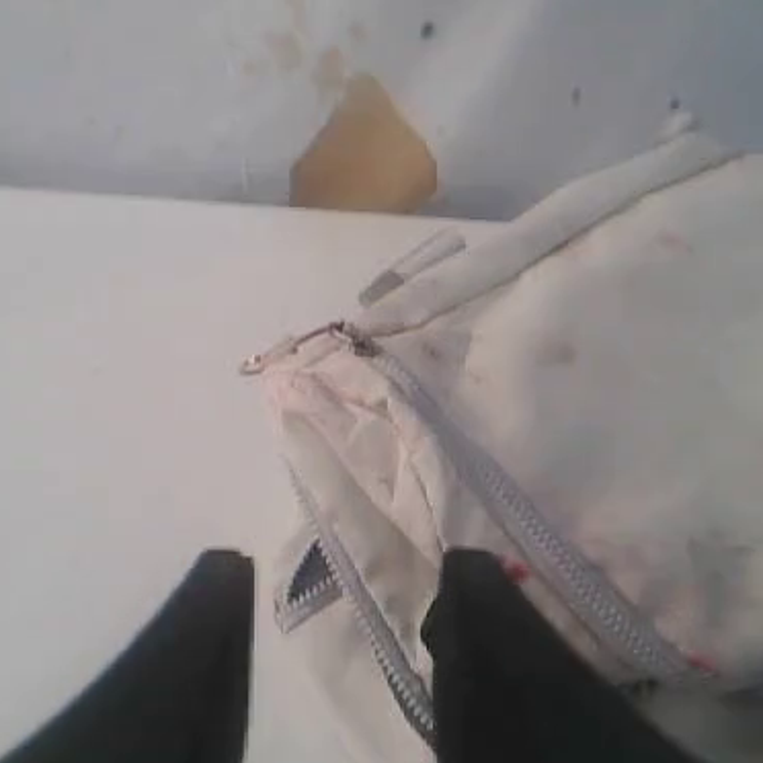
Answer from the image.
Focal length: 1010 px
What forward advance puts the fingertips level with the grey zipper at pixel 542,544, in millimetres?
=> 224 millimetres.
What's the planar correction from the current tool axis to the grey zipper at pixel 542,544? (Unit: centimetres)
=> The gripper should go 7.5 centimetres right and 13.0 centimetres down.
